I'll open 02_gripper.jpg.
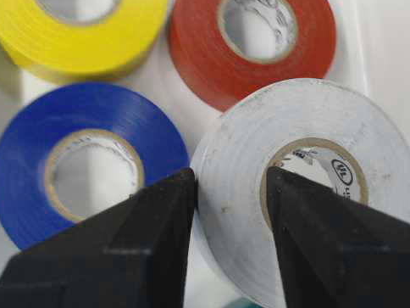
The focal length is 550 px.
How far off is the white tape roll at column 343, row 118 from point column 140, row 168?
about 3.2 inches
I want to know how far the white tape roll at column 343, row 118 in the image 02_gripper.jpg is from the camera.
about 6.7 inches
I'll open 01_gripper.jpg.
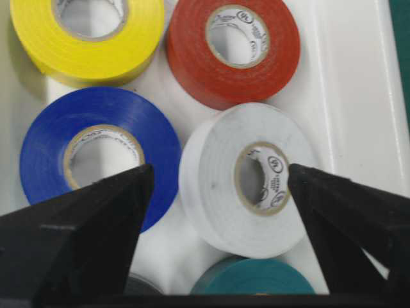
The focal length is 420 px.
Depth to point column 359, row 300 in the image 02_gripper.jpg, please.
about 3.2 inches
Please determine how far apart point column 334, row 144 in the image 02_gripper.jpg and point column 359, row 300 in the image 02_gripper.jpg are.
about 3.6 inches
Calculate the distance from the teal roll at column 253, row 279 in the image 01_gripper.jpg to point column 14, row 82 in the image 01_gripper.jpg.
about 6.1 inches
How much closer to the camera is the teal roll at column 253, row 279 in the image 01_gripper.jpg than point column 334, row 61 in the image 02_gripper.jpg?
2.3 inches
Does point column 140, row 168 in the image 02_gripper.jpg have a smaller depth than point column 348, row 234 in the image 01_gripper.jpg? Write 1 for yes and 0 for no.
0
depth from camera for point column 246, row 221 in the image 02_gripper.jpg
about 6.2 inches
